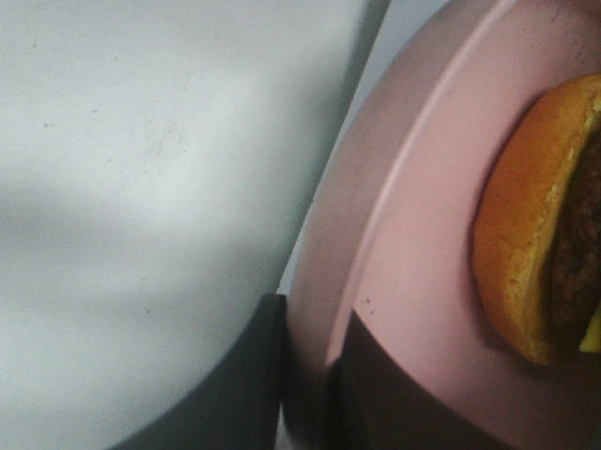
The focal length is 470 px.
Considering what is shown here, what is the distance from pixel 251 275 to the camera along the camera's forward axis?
7.87 inches

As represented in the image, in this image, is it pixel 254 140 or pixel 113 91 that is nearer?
pixel 113 91

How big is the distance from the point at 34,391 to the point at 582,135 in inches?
7.58

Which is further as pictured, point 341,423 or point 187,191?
point 187,191

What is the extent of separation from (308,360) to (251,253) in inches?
4.47

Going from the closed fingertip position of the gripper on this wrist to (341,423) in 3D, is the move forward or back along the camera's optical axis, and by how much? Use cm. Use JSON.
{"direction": "back", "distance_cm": 4.2}

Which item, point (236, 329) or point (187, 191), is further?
point (236, 329)

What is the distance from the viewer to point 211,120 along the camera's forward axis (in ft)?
0.575

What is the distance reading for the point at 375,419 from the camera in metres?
0.066

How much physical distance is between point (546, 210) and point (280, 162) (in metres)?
0.101

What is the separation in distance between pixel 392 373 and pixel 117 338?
0.126 metres

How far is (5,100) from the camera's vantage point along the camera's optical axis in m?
0.138

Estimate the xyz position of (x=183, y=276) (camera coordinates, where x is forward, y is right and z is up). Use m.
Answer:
(0.182, -0.046, -0.027)

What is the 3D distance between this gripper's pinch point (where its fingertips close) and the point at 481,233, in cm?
7.0

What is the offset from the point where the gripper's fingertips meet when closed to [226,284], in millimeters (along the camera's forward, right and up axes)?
(73, -31, -1)

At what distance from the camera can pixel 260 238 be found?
0.652ft

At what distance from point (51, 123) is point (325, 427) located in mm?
121

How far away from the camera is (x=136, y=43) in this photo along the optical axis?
15.6 cm

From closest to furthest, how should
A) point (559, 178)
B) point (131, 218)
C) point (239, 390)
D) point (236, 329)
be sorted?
point (239, 390) < point (559, 178) < point (131, 218) < point (236, 329)

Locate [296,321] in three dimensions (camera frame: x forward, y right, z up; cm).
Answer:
(9.2, -0.1, -2.3)

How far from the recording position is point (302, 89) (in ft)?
0.640

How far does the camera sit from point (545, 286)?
0.140m

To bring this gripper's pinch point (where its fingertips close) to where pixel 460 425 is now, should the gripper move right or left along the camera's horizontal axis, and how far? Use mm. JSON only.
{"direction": "right", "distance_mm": 22}

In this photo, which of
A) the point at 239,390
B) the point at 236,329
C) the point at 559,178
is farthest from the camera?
the point at 236,329

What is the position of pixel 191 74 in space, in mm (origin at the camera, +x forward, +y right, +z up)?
(168, -39, 47)

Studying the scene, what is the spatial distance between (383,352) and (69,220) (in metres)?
0.115

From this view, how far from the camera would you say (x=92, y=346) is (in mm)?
168
